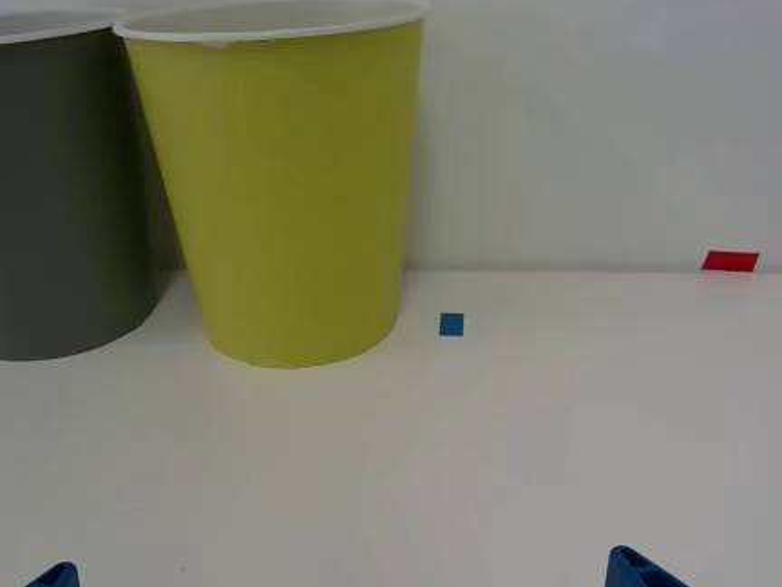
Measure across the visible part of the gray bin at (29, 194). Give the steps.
Real span ≈ 28.3 cm
Opposite edges: (6, 15), (44, 358)
Span in the image = √((44 − 6)² + (358 − 15)²) = 345 px
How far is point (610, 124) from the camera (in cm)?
58.0
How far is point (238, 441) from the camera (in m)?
0.456
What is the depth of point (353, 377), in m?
0.514
